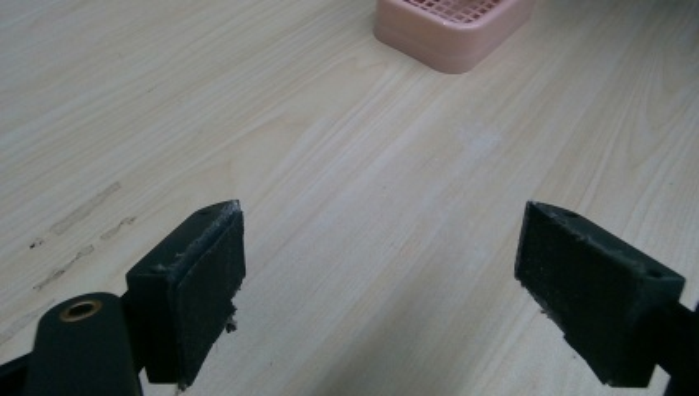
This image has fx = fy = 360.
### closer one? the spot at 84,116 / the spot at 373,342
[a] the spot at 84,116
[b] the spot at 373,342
[b] the spot at 373,342

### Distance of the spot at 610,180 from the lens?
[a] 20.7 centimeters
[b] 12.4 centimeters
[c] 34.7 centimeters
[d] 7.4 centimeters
[a] 20.7 centimeters

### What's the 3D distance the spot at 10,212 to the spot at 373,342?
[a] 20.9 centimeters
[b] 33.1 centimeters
[a] 20.9 centimeters

